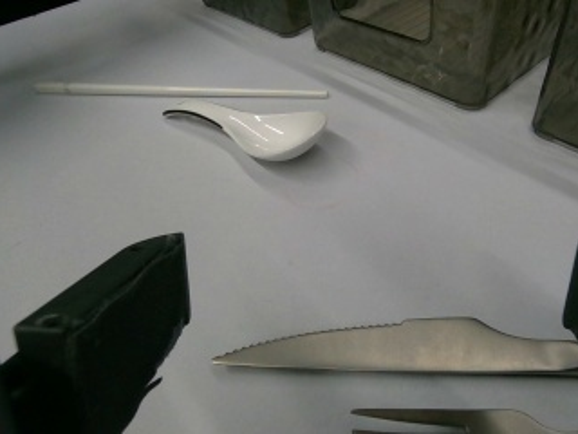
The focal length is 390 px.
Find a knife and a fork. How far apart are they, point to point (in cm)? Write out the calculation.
Knife: at (436, 346), depth ≈ 14.0 cm
Fork: at (430, 416), depth ≈ 12.5 cm
Difference across the image ≈ 1.9 cm
Depth difference = 14.0 − 12.5 = 1.5 cm
Straight-line distance = √(difference across the image² + depth difference²) = √(1.9² + 1.5²) = 2.4 cm
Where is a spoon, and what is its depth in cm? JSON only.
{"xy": [275, 138], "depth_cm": 21.3}
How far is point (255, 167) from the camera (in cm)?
22.1
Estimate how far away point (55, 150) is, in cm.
26.2
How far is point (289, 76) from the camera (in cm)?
28.3
